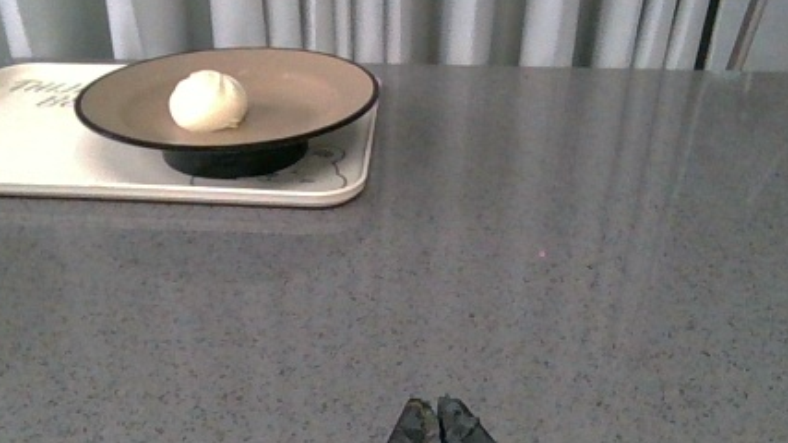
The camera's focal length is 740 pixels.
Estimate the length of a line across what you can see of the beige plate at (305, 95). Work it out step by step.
Actual span ≈ 21.9 cm
Opposite edges: (76, 99), (375, 99)
Apparent span = 375 - 76 = 299 px
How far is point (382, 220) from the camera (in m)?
0.491
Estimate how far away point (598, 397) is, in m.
0.337
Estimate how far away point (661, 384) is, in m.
0.345
